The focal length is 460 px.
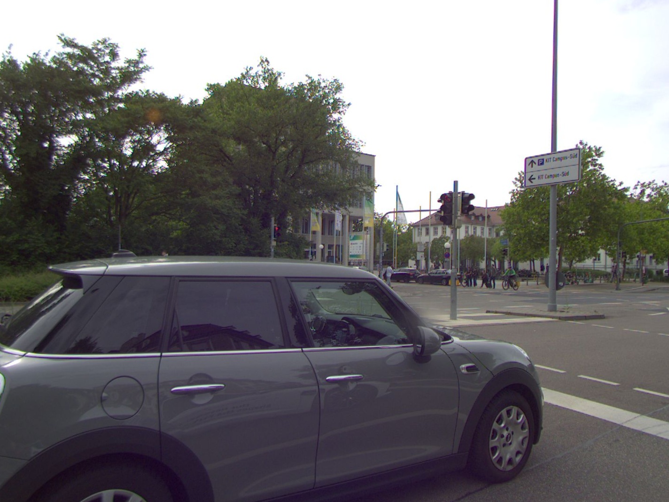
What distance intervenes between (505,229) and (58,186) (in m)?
38.1

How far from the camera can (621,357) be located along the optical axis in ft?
24.6

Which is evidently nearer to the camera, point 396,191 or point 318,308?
point 318,308

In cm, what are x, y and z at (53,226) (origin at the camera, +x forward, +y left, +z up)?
(2372, 1508, 124)

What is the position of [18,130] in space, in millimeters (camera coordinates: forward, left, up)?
(20934, 15036, 5479)

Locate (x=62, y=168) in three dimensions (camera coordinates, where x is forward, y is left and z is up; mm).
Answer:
(21398, 13117, 3824)

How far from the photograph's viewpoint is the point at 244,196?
3720 cm

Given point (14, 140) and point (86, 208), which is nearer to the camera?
point (14, 140)

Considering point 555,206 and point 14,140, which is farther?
point 555,206

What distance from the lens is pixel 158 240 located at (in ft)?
80.4

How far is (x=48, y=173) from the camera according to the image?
837 inches

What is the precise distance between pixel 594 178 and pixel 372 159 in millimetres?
41220

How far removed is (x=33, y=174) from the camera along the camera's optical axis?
71.4ft

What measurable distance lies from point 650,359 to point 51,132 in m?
27.6

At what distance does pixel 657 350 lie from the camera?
27.2ft

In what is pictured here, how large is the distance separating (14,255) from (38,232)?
5.76 ft

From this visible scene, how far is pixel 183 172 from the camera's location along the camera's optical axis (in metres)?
30.2

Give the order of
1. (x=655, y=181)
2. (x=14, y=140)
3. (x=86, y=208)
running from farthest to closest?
1. (x=655, y=181)
2. (x=86, y=208)
3. (x=14, y=140)

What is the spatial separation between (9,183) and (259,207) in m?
17.0

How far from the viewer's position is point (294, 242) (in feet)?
115

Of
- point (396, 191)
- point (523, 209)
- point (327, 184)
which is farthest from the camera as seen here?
point (396, 191)

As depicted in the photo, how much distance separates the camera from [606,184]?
4060cm

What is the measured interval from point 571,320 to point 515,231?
32133mm
